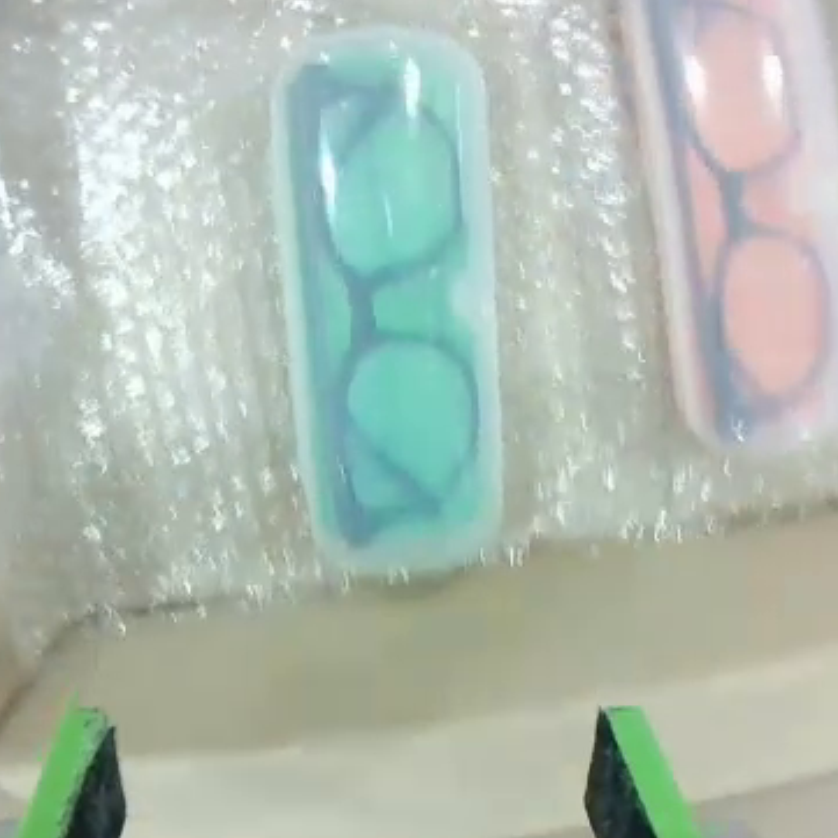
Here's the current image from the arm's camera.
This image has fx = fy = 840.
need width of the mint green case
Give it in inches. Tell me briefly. My estimate is 2.5 inches.
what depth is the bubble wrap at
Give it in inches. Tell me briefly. It's roughly 9.1 inches from the lens.
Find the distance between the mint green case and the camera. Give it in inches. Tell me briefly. 9.0 inches or so.
